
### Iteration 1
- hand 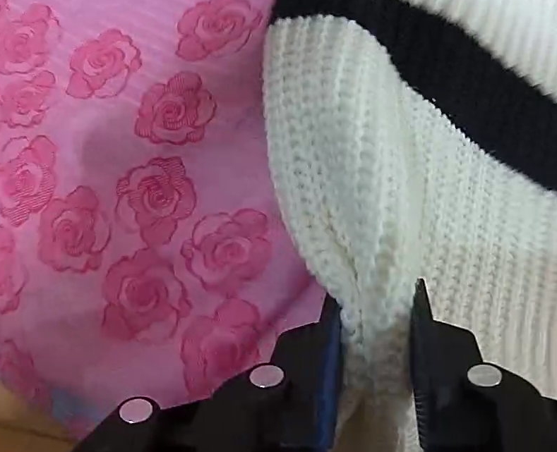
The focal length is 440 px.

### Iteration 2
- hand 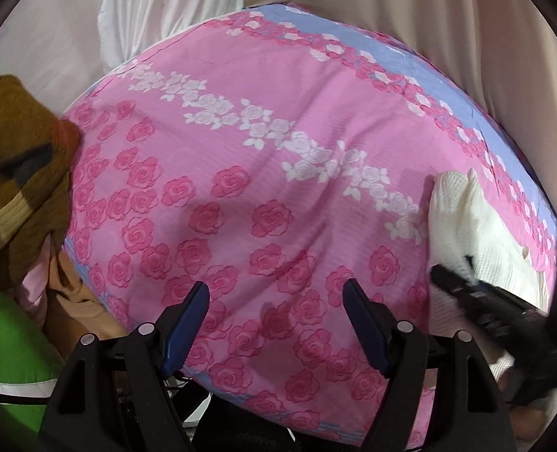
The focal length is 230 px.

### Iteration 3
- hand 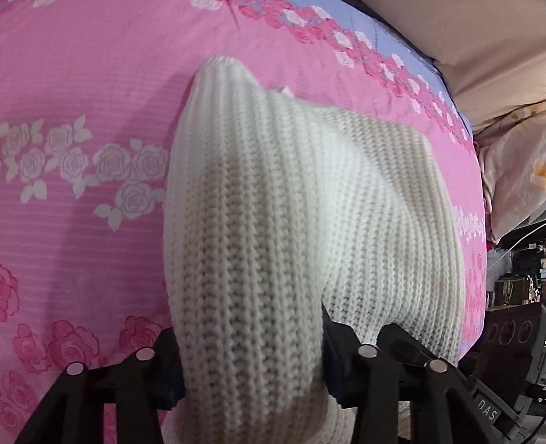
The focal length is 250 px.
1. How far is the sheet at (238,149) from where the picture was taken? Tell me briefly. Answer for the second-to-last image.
Maybe 0.228 metres.
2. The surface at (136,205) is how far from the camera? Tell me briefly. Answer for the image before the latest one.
About 0.197 metres.
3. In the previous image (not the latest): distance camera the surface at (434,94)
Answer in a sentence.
Its depth is about 0.330 metres.
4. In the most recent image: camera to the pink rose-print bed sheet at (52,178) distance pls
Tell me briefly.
Looks like 0.110 metres.
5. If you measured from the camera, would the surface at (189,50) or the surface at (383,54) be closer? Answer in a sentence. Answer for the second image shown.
The surface at (189,50) is nearer the lens.
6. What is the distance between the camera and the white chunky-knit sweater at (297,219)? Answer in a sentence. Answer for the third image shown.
Its depth is about 0.104 metres.
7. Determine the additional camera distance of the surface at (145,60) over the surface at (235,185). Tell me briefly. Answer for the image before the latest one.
0.063 metres farther.
